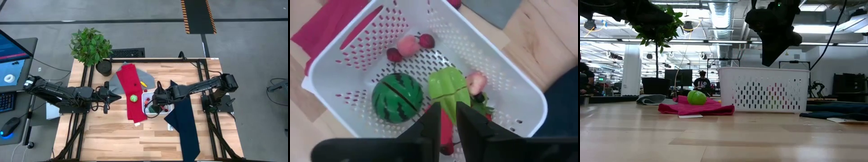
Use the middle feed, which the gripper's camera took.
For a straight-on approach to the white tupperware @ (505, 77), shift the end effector 6.8 cm right and 0.4 cm up.
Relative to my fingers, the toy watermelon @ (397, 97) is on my left.
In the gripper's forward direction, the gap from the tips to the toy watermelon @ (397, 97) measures 5.7 cm.
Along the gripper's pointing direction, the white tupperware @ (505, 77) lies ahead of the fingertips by 5.8 cm.
